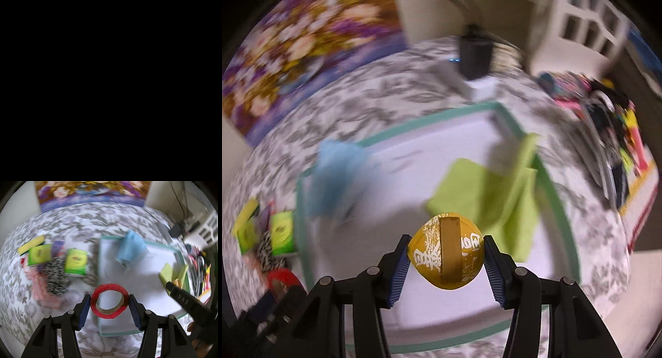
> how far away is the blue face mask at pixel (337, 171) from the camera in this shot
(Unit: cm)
The depth is 15.0 cm.
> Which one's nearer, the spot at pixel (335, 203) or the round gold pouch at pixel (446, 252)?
the round gold pouch at pixel (446, 252)
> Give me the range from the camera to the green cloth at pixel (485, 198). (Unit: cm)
16.9 cm.
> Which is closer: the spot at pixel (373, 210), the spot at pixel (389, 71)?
The spot at pixel (373, 210) is the nearer one.
